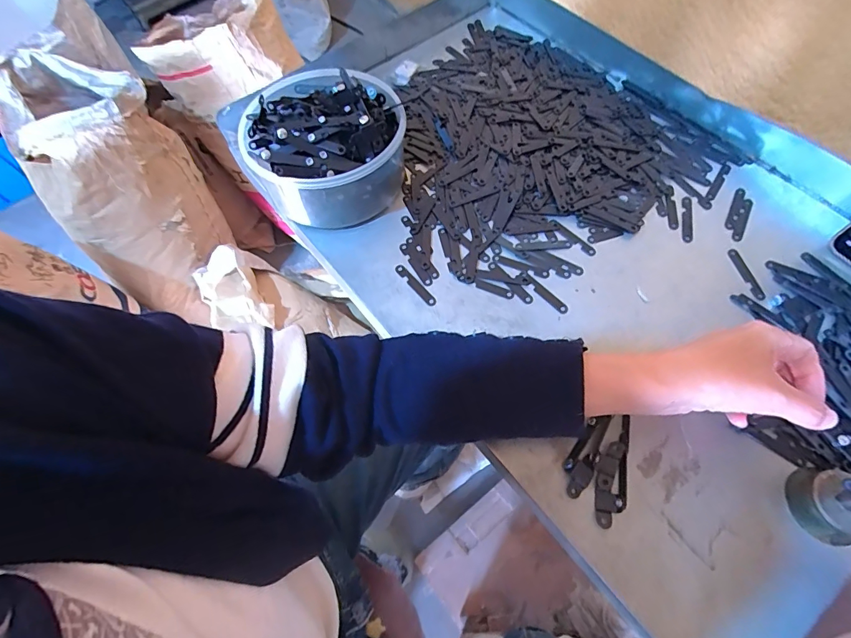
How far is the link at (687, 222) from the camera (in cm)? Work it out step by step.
Endpoints: (687, 197), (687, 243)
Real size ≈ 4.3 cm
Size in the image = 243 − 197 = 46 px
Focal length ≈ 430 px
Distance from the camera = focal length × real size / size in the image = 430 × 4.3 / 46 = 40.2 cm
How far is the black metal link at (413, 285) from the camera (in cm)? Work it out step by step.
Endpoints: (397, 265), (434, 305)
Real size ≈ 4.9 cm
Size in the image = √((434 − 397)² + (305 − 265)²) = 54 px
Distance from the camera = focal length × real size / size in the image = 430 × 4.9 / 54 = 39.0 cm
